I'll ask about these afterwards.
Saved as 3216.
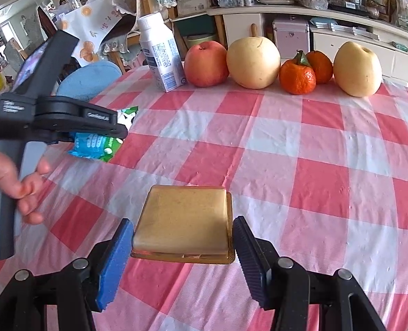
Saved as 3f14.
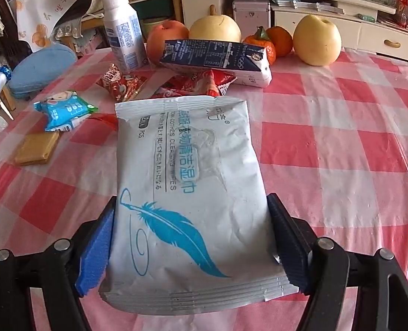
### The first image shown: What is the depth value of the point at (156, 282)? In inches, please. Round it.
6

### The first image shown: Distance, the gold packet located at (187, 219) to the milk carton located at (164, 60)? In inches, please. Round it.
11

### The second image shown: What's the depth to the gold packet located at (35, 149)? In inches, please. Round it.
9

